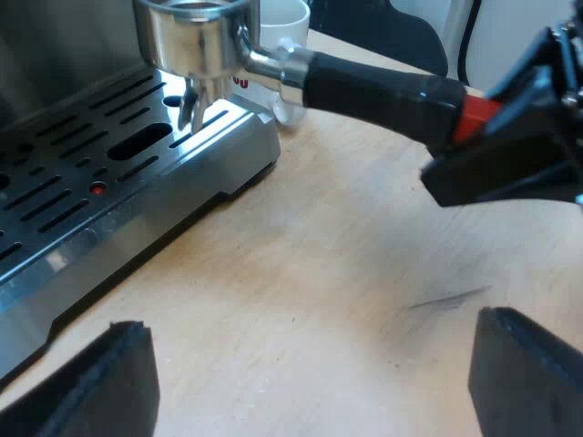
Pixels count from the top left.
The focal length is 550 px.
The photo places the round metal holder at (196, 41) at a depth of 26 cm.
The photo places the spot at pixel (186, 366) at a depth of 33 cm.
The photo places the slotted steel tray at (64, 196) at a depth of 35 cm.
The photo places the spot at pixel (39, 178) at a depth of 36 cm.
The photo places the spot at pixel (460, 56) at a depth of 137 cm.
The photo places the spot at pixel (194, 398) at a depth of 32 cm.
